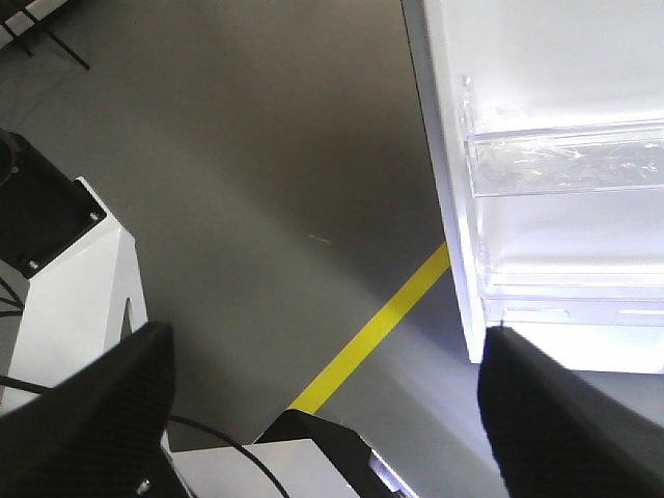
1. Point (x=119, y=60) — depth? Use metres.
approx. 2.66 m
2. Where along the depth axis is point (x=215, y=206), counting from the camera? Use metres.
approx. 1.69 m
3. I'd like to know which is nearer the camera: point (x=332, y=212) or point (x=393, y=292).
point (x=393, y=292)
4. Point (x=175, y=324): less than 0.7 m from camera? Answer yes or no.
no
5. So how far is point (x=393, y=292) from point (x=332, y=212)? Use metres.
approx. 0.35 m
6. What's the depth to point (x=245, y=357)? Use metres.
approx. 1.28 m
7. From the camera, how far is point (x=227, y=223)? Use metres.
approx. 1.61 m
